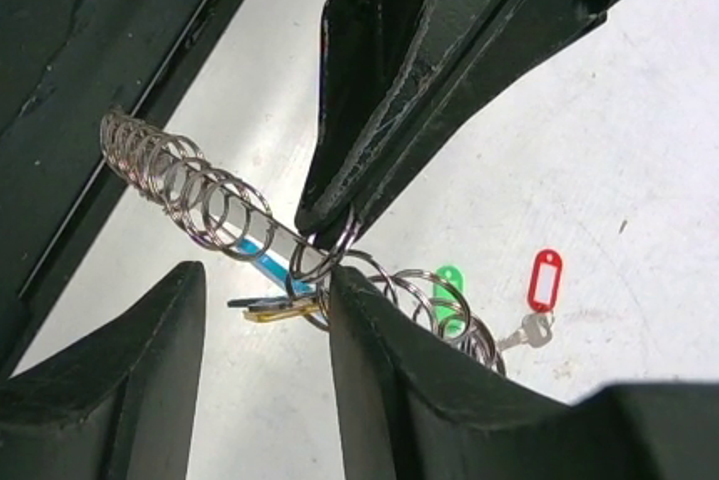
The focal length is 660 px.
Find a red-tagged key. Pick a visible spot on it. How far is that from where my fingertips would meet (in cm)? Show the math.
Where the fingertips would meet: at (266, 283), depth ≈ 14.9 cm
Red-tagged key: at (544, 285), depth ≈ 50.2 cm
Forward = object depth - fingertip depth = 50.2 - 14.9 = 35.3 cm
Right of the fingertips ≈ 20.6 cm
Down from the fingertips ≈ 4.6 cm
Straight-line distance = sqrt(forward^2 + right^2 + down^2) = sqrt(35.3^2 + 20.6^2 + 4.6^2) = 41.1 cm
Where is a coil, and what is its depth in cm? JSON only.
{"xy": [221, 211], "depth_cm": 16.6}
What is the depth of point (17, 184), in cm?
44.4
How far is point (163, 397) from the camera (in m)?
0.097
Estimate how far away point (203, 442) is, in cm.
44.5
